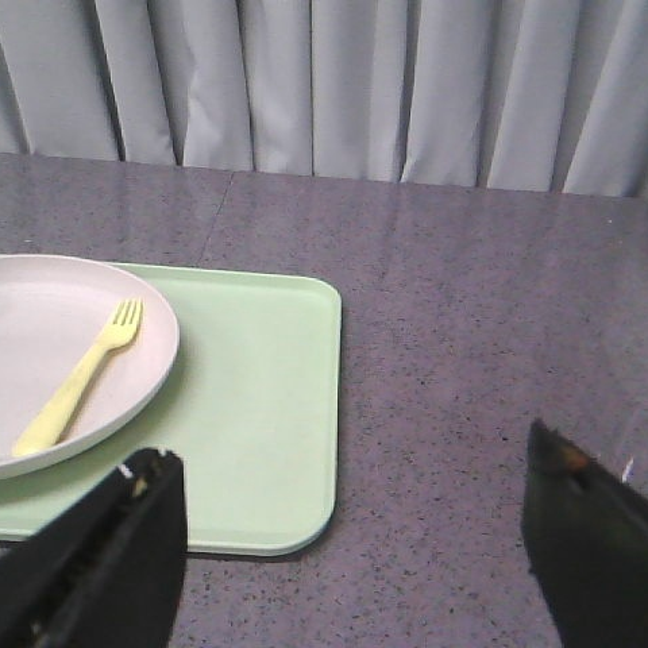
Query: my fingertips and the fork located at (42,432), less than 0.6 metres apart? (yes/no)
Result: Yes.
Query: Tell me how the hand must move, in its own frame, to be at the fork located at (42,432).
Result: 0.176 metres to the left, 0.133 metres down and 0.240 metres forward.
